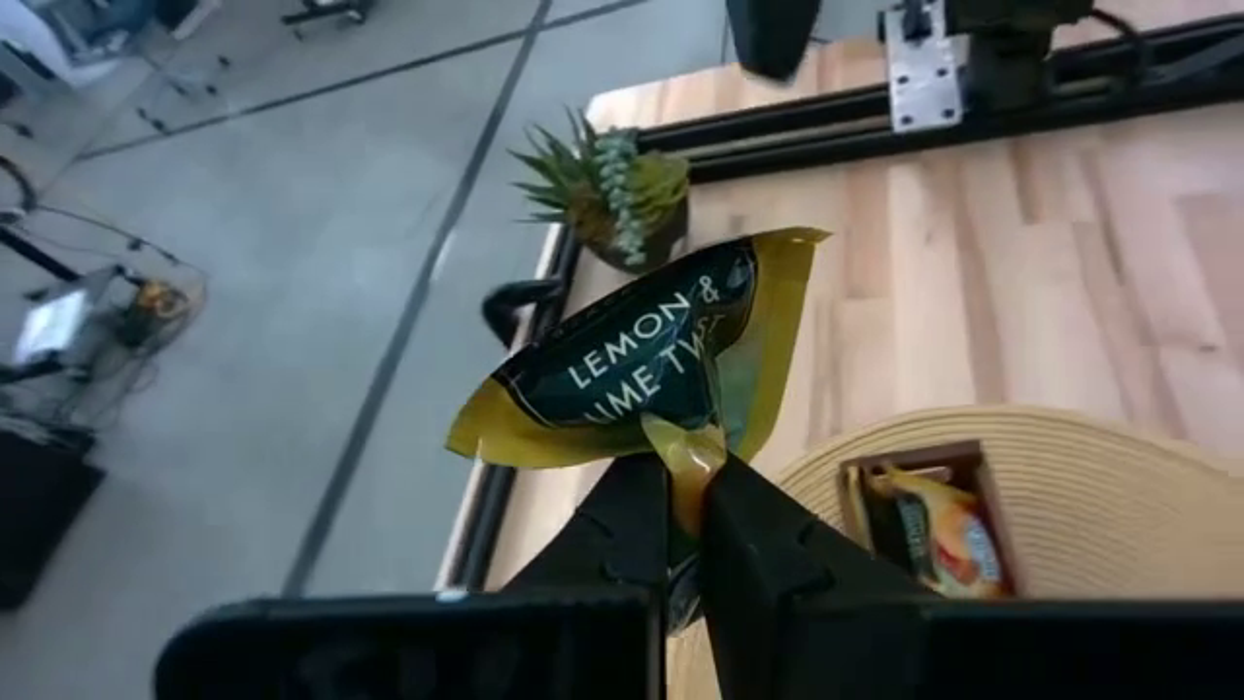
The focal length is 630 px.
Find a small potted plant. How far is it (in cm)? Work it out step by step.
Location: (607, 185)
Endpoints: (573, 230), (632, 129)
Apparent size = √((632 − 573)² + (230 − 129)²) = 117 px
Physical size ≈ 9.3 cm
Depth = focal length × physical size / apparent size = 630 × 9.3 / 117 = 50.1 cm
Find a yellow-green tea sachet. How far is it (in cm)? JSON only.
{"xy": [632, 360], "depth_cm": 8.9}
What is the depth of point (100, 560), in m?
1.942
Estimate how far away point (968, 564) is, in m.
0.288
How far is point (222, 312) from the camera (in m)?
2.515
